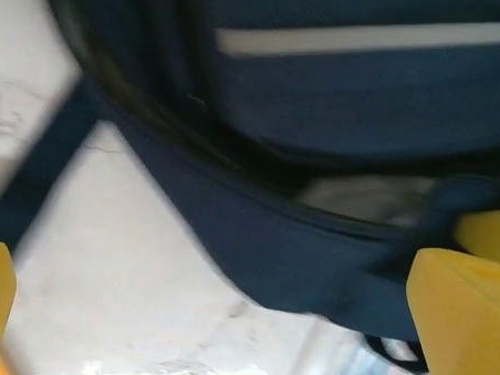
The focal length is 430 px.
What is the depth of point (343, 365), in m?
0.276
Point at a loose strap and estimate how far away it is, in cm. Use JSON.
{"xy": [38, 170], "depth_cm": 20.9}
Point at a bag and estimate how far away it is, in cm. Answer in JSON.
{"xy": [353, 3], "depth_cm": 20.7}
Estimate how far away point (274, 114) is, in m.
0.189
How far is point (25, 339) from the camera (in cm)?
21.0
